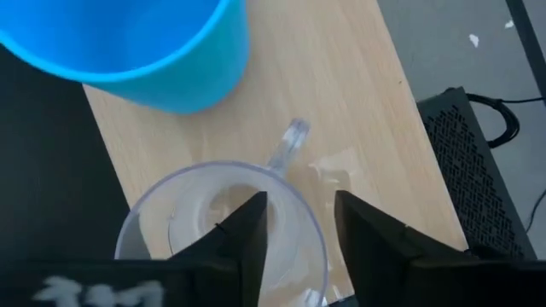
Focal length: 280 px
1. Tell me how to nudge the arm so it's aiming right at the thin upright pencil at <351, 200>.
not in frame
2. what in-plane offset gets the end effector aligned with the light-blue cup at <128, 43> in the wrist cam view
left by 9.2 centimeters; up by 6.1 centimeters
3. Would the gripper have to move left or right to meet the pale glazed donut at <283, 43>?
pale glazed donut not found
